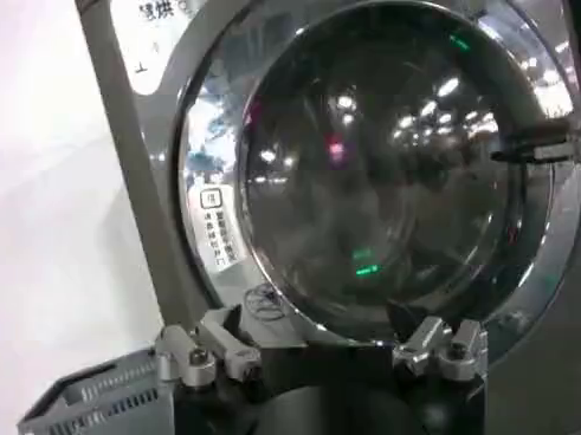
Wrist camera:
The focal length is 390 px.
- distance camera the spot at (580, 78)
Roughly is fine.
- The spot at (580, 78) is at a depth of 0.6 m.
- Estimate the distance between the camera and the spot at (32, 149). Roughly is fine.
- The spot at (32, 149) appears at a camera distance of 1.3 m.
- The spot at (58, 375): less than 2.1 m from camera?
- yes
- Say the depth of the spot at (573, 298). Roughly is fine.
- The spot at (573, 298) lies at roughly 0.6 m from the camera.
